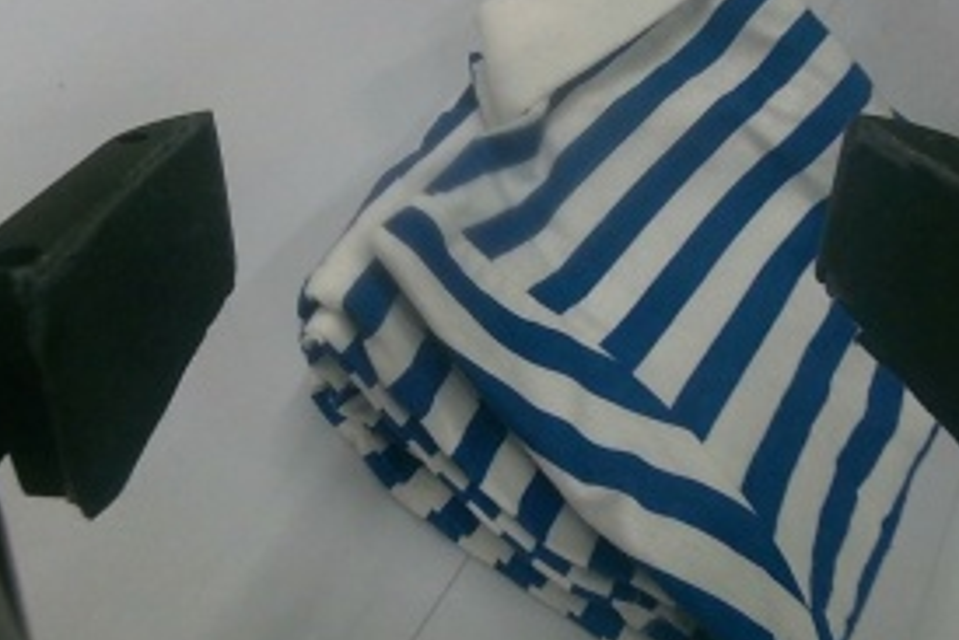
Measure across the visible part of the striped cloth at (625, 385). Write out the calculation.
Actual span ≈ 15.4 cm
Opposite edges: (505, 573), (841, 49)
Span in pixels = √((841 − 505)² + (573 − 49)²) = 622 px
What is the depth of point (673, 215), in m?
0.186
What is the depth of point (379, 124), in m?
0.218
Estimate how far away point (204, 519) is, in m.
0.160
